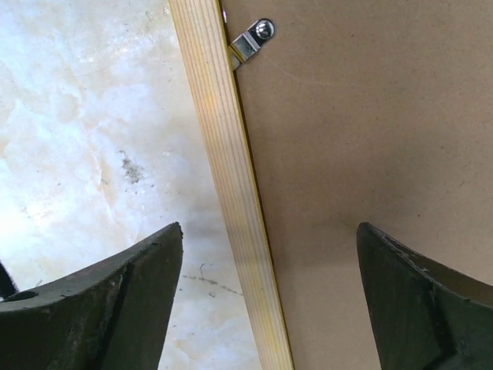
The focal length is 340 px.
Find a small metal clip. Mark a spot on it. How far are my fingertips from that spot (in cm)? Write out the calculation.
Where the fingertips would meet: at (269, 231), depth: about 14.9 cm
Small metal clip: at (250, 42), depth: about 12.2 cm
Forward = object depth - fingertip depth = 12.2 - 14.9 = -2.7 cm
Right of the fingertips: about -0.6 cm
Down from the fingertips: about -7.2 cm
Distance = sqrt(forward^2 + right^2 + down^2) = sqrt((-2.7)^2 + (-0.6)^2 + (-7.2)^2) = 7.7 cm
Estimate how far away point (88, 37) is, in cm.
12.7
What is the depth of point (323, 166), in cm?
14.2
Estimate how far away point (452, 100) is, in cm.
13.4
